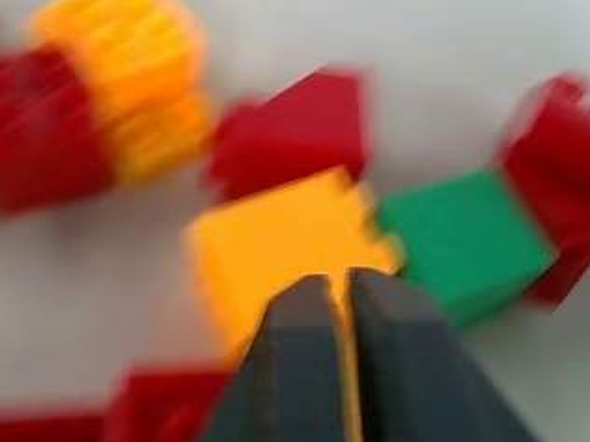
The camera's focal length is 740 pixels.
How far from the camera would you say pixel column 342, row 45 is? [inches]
About 8.8 in from the camera.
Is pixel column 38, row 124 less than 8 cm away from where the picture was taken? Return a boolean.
False
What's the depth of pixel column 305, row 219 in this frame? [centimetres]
The camera is 15.8 cm from pixel column 305, row 219.
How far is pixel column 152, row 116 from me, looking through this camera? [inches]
7.2 in from the camera.
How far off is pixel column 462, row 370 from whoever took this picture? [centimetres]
Maybe 7.1 cm.
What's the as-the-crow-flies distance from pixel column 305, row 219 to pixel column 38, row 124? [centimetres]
roughly 6.3 cm
